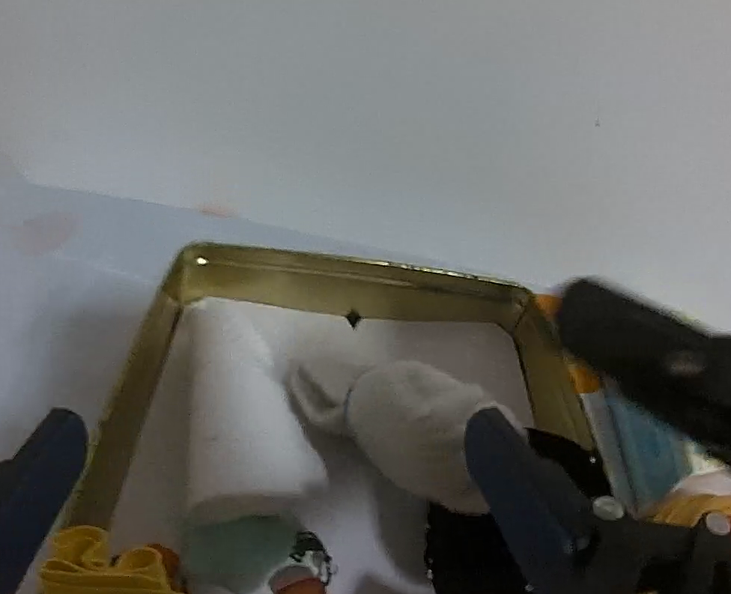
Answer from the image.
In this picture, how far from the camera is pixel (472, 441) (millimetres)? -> 102 millimetres from the camera.
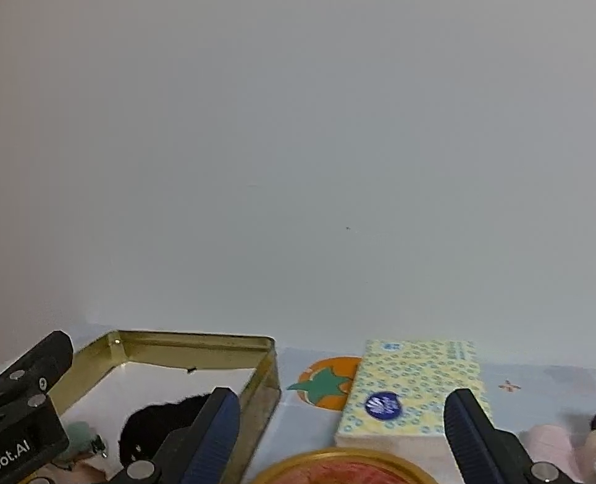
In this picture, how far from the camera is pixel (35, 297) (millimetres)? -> 573 millimetres from the camera.
